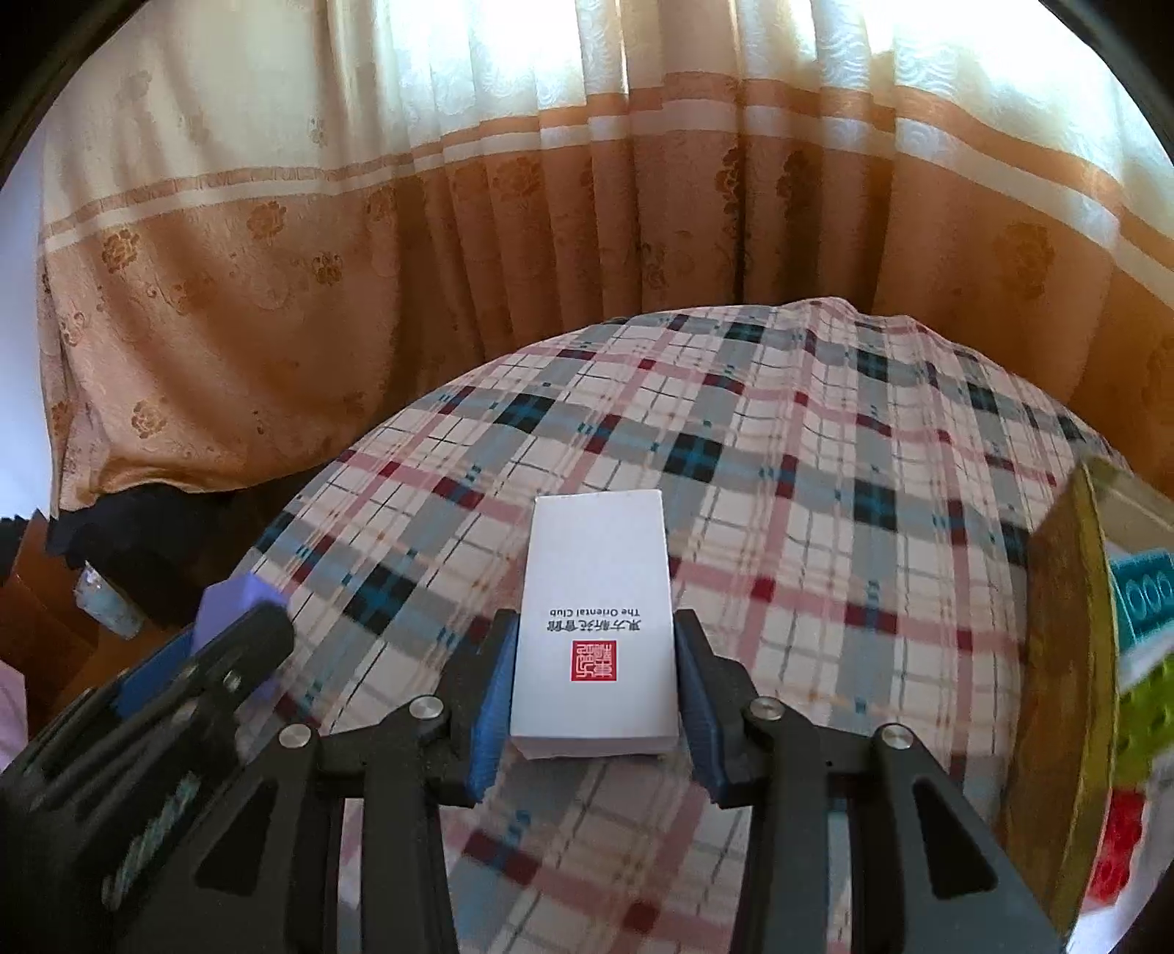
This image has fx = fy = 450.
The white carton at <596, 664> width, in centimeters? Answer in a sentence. In reality, the white carton at <596, 664> is 3.9cm wide.
